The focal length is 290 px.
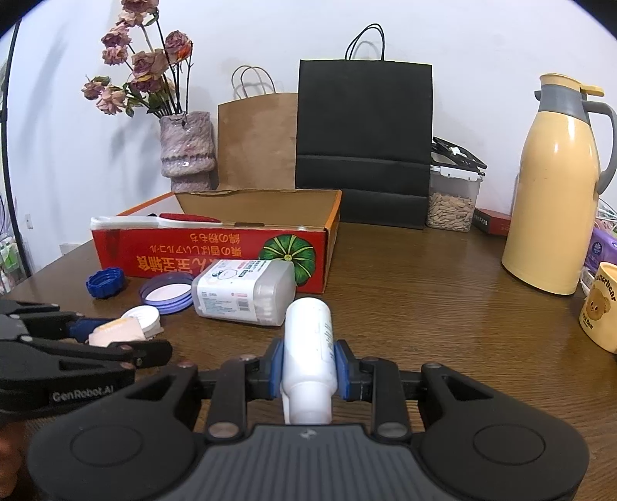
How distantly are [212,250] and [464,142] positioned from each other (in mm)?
571

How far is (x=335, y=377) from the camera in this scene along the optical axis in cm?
12.3

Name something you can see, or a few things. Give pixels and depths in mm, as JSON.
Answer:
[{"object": "white bottle", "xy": [308, 347], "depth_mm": 131}]

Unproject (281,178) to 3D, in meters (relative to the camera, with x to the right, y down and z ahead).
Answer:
(-0.058, -0.207, 0.566)

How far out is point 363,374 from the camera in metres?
0.10

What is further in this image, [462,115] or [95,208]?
[95,208]

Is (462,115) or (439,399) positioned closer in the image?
(439,399)

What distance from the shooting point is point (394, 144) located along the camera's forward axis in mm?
461

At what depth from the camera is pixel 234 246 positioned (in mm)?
287

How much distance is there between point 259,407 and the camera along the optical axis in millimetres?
171

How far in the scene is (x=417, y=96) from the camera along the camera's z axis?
41.1 cm

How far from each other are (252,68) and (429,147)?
1.384 ft

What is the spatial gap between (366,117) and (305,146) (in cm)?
12.8

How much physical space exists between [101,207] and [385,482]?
1.13 meters

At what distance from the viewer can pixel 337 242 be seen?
44.6 centimetres

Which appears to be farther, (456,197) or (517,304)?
(456,197)

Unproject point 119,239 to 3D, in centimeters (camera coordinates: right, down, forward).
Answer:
(-24.3, -5.0, 30.7)

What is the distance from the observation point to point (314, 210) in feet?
1.59
